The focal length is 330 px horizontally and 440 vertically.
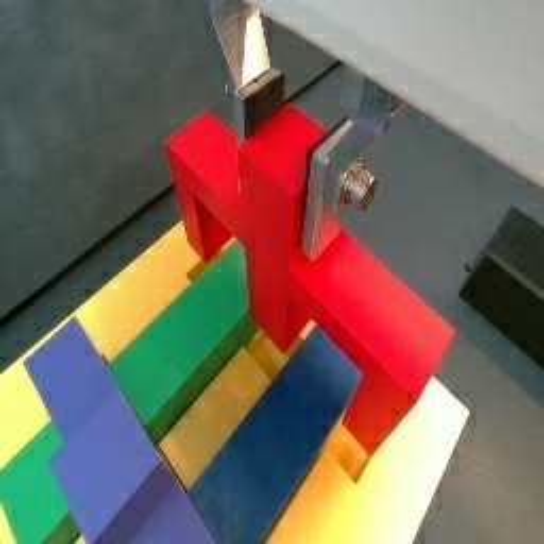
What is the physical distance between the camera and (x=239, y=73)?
5.00 inches

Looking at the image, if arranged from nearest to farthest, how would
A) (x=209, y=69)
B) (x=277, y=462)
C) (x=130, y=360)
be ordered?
(x=277, y=462), (x=130, y=360), (x=209, y=69)

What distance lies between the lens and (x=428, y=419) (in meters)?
0.211

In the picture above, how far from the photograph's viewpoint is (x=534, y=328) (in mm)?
281

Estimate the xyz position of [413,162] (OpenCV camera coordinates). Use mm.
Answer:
(183, -104, 410)

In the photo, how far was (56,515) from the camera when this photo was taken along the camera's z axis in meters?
0.156

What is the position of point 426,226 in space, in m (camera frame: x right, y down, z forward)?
(0.176, -0.039, 0.363)

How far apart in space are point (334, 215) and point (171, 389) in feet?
0.380

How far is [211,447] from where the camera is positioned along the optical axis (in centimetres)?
19.8

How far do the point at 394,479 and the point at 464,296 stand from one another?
183 mm

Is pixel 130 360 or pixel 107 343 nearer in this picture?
pixel 130 360

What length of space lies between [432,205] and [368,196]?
309mm

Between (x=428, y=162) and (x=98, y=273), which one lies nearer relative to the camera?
(x=98, y=273)

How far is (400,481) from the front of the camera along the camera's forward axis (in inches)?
7.66

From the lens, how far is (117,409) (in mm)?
132

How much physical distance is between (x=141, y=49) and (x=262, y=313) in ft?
0.850

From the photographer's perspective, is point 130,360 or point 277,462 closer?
point 277,462

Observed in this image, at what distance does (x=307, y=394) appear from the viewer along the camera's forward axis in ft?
0.615

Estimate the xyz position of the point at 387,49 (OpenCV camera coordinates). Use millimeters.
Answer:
(25, -34, 67)

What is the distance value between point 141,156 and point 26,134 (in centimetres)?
9.6

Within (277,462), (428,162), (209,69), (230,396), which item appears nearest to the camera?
(277,462)

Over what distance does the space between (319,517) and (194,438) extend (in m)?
0.080

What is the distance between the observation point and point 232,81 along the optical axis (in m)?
0.128
